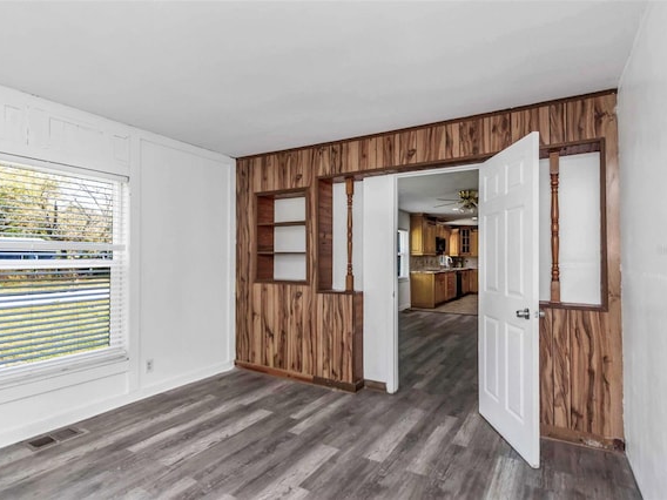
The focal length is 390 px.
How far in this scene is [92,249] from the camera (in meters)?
3.21

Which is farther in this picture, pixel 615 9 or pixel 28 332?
pixel 28 332

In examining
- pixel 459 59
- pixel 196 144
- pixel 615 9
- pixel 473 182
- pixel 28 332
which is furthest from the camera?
pixel 473 182

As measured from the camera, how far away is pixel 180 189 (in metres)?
4.02

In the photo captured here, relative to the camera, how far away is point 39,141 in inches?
114

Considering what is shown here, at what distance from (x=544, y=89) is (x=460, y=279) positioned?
375 inches

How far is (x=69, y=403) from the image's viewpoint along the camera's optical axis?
120 inches

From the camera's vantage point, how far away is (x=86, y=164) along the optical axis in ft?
10.4

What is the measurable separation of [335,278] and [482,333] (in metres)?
1.62

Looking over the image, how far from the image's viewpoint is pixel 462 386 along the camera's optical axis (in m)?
4.03

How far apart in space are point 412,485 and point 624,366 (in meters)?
1.63

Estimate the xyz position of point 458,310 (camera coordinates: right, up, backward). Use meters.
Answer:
(2.89, -1.40, -9.13)

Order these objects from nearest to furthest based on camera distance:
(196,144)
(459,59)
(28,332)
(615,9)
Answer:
(615,9) < (459,59) < (28,332) < (196,144)

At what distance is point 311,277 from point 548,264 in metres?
2.18

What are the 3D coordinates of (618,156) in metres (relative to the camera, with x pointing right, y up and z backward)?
(1.94, 0.64, -2.71)

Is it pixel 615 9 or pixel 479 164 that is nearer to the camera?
pixel 615 9

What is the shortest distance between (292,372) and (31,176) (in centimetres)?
295

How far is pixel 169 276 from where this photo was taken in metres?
3.89

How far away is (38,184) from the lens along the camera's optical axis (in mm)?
2933

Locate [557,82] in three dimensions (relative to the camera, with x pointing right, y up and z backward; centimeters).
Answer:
(149, 112, -265)

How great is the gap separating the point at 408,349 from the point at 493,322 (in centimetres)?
266

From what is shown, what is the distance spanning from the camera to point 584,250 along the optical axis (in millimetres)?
2950

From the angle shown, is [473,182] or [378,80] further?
[473,182]
